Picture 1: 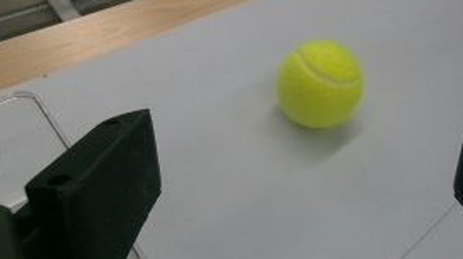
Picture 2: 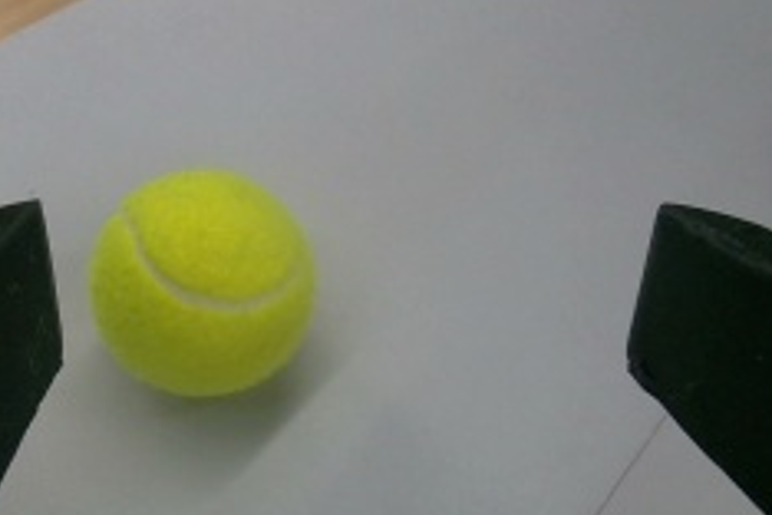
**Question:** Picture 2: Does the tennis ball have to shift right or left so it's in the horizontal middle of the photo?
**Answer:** Right

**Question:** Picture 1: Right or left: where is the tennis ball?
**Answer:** Right

